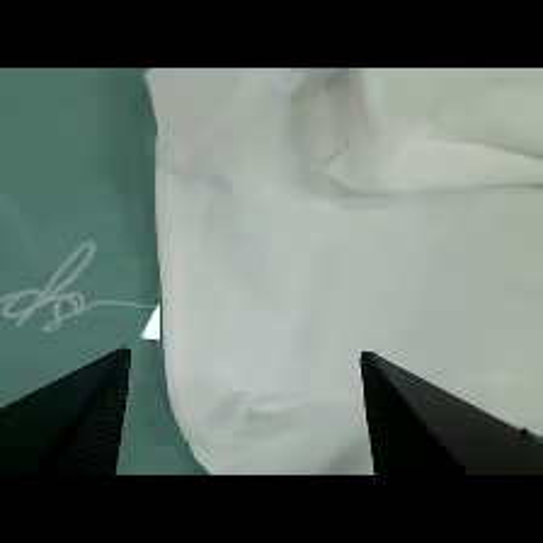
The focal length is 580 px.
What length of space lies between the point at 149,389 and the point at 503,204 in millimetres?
204

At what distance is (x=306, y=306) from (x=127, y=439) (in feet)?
0.37

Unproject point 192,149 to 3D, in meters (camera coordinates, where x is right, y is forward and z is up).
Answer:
(-0.023, 0.221, 0.050)

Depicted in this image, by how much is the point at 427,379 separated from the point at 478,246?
9.9 centimetres

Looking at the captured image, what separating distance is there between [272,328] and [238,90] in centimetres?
12.2

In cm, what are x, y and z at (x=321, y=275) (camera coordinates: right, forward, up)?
(3.3, 28.3, 0.3)

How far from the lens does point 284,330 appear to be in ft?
0.97

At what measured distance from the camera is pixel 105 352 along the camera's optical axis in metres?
0.26

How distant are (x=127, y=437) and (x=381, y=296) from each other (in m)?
0.15

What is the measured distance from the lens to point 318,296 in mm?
291

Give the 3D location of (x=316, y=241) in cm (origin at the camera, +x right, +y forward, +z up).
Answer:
(2.9, 27.0, 1.9)

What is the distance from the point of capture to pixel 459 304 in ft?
1.11

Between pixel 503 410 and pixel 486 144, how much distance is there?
242 millimetres

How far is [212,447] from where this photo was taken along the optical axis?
0.32 m

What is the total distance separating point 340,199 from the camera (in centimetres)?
26.2

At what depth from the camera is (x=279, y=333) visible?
295mm

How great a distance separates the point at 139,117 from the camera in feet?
0.68

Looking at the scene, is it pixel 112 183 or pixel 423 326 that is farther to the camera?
pixel 423 326

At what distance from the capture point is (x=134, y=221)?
9.00 inches

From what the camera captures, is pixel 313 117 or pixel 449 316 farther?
pixel 449 316
